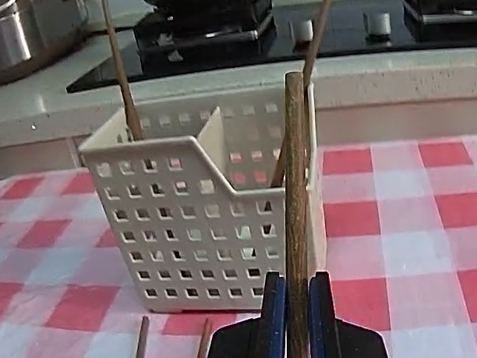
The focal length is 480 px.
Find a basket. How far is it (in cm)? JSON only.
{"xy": [194, 210], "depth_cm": 30.5}
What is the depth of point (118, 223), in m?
0.318
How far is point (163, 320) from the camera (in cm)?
35.2
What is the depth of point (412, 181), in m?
0.490
